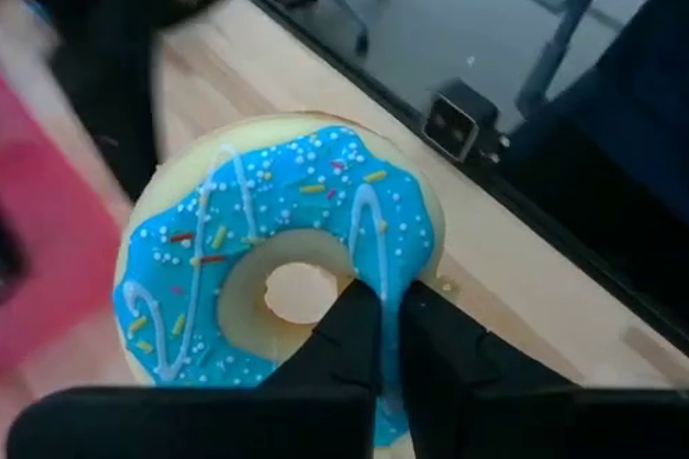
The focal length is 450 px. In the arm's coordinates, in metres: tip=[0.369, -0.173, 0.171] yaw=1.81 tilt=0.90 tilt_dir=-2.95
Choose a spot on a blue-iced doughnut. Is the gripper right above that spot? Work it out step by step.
Blue-iced doughnut: pixel (271, 262)
Where the gripper would land: (387, 291)
Error right in the picture ≈ -0.027 m
Error up in the picture ≈ 0.003 m
Picture right, in the arm's axes = (cos(yaw), sin(yaw)) = (cos(1.81), sin(1.81)) = (-0.237, 0.972)
Picture up, in the arm's axes = (-sin(yaw), cos(yaw)) = (-0.972, -0.237)
Move = error right * picture right + error up * picture up = -0.027 * (-0.237, 0.972) + 0.003 * (-0.972, -0.237) = (0.003, -0.027) m
Target = tip + move = (0.369, -0.173) + (0.003, -0.027) = (0.372, -0.200) m
Length of the move = sqrt(0.003^2 + (-0.027)^2) = 0.027 m
Lined up (within 0.02 m)? 0.027 >= 0.02, so no
